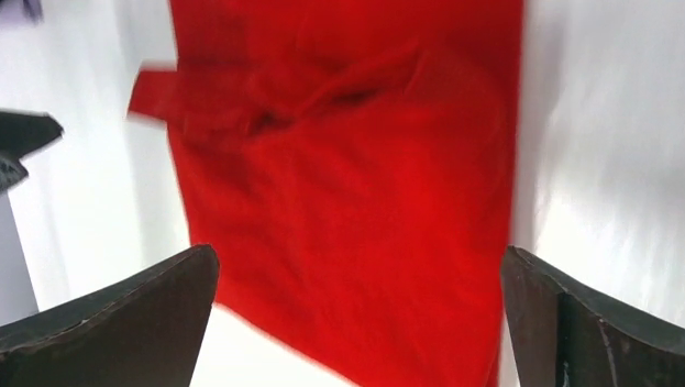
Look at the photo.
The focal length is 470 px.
What's the distance from my viewpoint to the spot at pixel (497,65) (centimetres)? Return JSON.
=> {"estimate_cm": 17.7}
Given the spot at pixel (453,110) and the spot at pixel (342,386), return the one closer to the camera. Return JSON.
=> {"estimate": "spot at pixel (453,110)"}
So how far is the spot at pixel (453,110) from the spot at pixel (388,273) (centimetres)? Return JSON.
=> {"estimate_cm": 8.5}
Please report the distance between the lens and the spot at pixel (677,162). (Unit: centimetres) Return JSON.
=> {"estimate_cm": 14.8}
what is distance of the spot at pixel (626,121) to the camera
(Unit: centimetres) Return JSON.
=> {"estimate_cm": 15.6}
Which of the spot at pixel (388,273) and the spot at pixel (195,123) is at the front, depth-wise? Return JSON.
=> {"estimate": "spot at pixel (388,273)"}
Can you measure the spot at pixel (342,386) to the spot at pixel (497,65) (centimetres)? Return JSON.
=> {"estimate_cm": 21.3}
